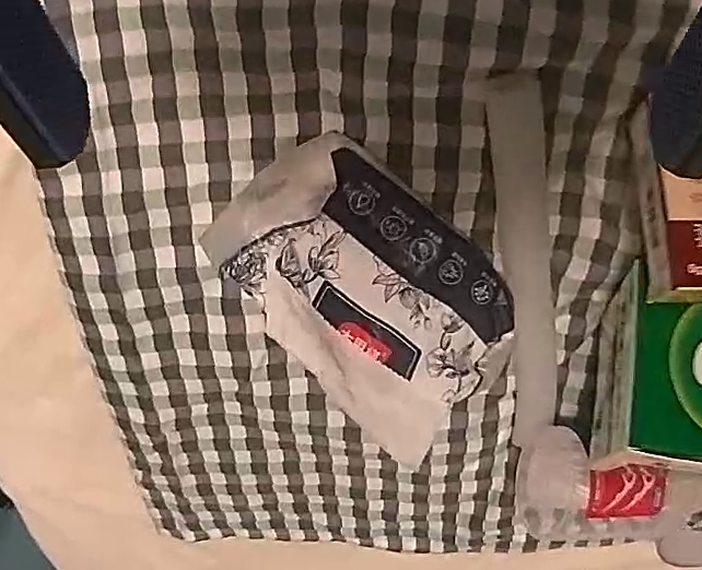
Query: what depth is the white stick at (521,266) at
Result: about 29.6 centimeters
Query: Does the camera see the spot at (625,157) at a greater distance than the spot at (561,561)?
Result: no
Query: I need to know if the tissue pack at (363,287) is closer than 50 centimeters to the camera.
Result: yes
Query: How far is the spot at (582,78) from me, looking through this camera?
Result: about 24.1 centimeters
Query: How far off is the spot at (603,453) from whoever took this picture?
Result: about 26.3 centimeters
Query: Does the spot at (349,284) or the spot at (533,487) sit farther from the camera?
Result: the spot at (533,487)
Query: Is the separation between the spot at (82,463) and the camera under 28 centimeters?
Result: no
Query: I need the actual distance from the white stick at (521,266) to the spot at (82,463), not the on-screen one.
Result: about 30.9 centimeters
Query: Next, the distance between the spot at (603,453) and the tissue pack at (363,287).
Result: about 12.3 centimeters
